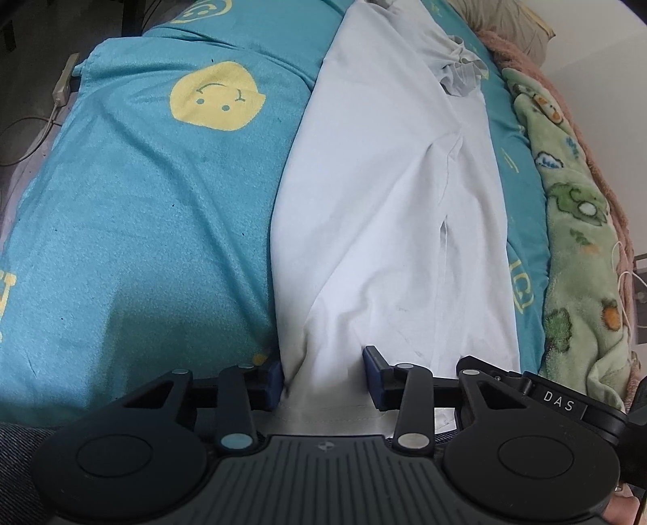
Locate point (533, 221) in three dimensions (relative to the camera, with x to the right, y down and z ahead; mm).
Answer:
(387, -114, 459)

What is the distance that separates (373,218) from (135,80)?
21.1 cm

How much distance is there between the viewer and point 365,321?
0.169 metres

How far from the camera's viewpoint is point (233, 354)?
0.500 feet

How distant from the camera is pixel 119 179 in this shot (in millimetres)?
139

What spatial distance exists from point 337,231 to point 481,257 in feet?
0.508

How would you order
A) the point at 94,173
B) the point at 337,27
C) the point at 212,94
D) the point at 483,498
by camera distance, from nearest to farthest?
the point at 483,498 → the point at 94,173 → the point at 212,94 → the point at 337,27

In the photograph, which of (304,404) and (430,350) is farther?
(430,350)

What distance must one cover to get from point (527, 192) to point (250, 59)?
1.781 ft

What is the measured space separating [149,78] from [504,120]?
648 mm

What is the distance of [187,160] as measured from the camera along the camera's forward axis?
154mm

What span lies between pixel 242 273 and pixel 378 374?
0.291ft

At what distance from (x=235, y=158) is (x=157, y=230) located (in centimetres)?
6.8

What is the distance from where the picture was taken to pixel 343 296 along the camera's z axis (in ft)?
0.554

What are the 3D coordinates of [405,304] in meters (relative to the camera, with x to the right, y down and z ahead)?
(0.050, 0.014, 0.188)

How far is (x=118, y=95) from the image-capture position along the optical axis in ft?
0.472

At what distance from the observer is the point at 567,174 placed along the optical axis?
0.502 meters

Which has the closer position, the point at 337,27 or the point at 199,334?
the point at 199,334

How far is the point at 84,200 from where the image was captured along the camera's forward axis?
129mm

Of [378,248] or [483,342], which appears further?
[483,342]

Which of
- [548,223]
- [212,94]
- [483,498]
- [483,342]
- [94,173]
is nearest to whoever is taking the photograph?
[483,498]

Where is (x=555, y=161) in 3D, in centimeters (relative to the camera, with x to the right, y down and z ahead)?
(55.4, -29.2, 52.8)

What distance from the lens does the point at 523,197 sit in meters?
0.459
